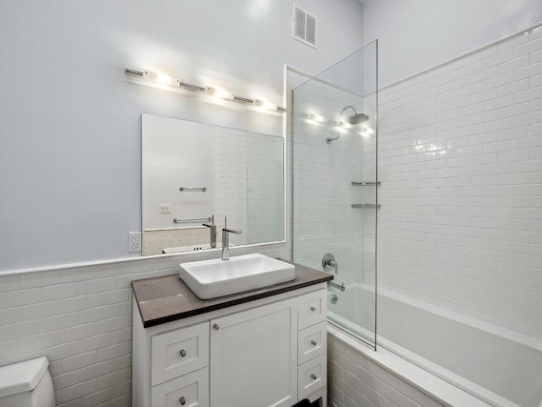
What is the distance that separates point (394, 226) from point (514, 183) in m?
0.89

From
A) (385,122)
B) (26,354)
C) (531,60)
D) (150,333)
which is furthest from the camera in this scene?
(385,122)

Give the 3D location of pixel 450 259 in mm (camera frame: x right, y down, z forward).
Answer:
(1399, 439, 2057)

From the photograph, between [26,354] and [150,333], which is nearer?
[150,333]

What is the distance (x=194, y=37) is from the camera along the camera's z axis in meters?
1.72

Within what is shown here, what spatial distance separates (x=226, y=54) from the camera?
72.9 inches

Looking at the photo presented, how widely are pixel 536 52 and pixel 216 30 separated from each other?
6.80 ft

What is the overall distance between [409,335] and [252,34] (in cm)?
268

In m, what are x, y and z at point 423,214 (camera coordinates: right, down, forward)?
(1.28, 0.10, 2.21)

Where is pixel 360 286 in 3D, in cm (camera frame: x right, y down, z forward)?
(65, 60, 189)

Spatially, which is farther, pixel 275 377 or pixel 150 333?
pixel 275 377

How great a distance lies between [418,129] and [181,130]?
1.94 metres

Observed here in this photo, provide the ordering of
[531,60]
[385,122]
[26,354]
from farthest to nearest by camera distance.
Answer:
[385,122]
[531,60]
[26,354]

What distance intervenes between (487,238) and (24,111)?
2.89 metres

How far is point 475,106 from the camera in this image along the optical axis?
75.5 inches

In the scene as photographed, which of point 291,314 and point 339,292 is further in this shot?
point 339,292

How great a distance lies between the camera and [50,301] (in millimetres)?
1306

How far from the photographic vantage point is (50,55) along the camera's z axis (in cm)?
130

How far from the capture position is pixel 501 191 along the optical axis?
5.89 feet

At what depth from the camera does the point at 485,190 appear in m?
1.87

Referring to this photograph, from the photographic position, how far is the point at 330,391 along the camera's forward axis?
1.77m

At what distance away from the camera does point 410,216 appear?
2.31m

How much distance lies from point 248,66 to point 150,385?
79.5 inches
